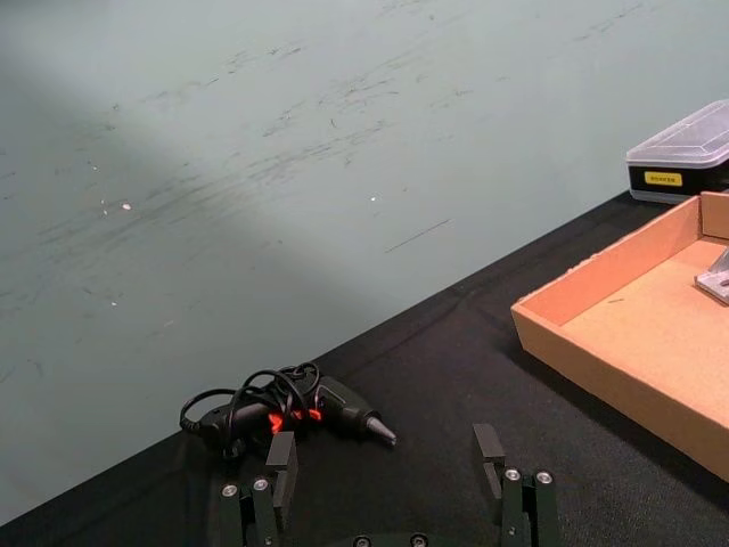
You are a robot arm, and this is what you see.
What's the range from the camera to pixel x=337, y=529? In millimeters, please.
260 millimeters
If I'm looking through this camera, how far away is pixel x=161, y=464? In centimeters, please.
37.3 centimeters
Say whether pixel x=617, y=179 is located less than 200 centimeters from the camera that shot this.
yep
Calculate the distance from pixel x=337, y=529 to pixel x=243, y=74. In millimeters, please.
548 millimeters
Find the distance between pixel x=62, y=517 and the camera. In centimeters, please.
35.9 centimeters
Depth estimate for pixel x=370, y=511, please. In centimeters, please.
26.3 centimeters
